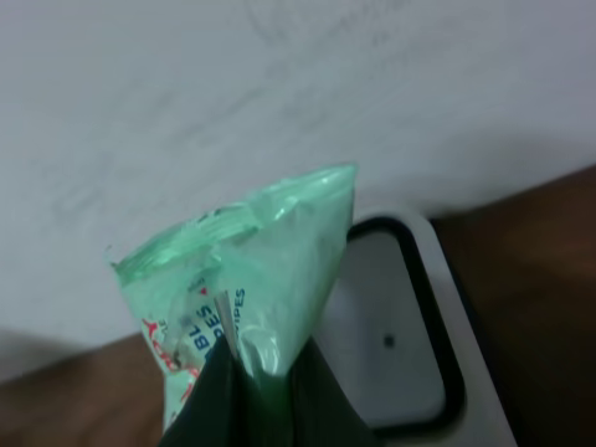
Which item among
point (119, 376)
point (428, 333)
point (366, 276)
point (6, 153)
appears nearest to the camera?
point (428, 333)

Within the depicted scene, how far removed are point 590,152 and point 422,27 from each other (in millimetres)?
124

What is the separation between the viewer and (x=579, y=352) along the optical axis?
0.629 ft

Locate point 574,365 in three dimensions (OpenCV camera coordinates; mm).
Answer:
(121, 63, 189)

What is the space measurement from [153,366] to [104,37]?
27.8cm

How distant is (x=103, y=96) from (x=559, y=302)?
257 millimetres

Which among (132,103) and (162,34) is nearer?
(162,34)

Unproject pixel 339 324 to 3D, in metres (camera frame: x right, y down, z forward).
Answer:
(0.016, 0.040, 0.163)

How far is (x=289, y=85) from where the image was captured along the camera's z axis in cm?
20.4

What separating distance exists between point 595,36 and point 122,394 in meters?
0.407

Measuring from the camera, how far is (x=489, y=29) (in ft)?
0.596

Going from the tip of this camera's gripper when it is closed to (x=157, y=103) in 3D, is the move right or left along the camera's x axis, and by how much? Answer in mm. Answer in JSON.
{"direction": "left", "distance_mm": 67}

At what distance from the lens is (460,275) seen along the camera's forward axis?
0.808ft

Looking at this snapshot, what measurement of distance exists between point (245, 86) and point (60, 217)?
0.590ft

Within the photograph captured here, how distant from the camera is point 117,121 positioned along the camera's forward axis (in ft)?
0.725

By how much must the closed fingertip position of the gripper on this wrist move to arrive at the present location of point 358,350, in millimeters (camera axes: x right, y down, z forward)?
(32, 14, 62)

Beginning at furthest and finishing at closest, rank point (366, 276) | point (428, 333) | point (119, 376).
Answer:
point (119, 376)
point (366, 276)
point (428, 333)

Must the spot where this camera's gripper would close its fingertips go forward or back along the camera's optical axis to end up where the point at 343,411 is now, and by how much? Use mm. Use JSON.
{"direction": "back", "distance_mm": 31}

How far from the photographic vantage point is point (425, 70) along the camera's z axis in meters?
0.195

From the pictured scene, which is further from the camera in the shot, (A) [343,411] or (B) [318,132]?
(B) [318,132]

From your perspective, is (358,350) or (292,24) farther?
(292,24)

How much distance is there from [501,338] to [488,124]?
109 millimetres

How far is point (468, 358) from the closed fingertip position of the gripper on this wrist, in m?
0.079

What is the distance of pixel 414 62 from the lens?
19.3 cm

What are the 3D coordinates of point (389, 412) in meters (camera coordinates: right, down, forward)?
(0.031, 0.066, 0.144)

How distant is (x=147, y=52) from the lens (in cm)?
19.3

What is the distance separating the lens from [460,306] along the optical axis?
0.147 metres
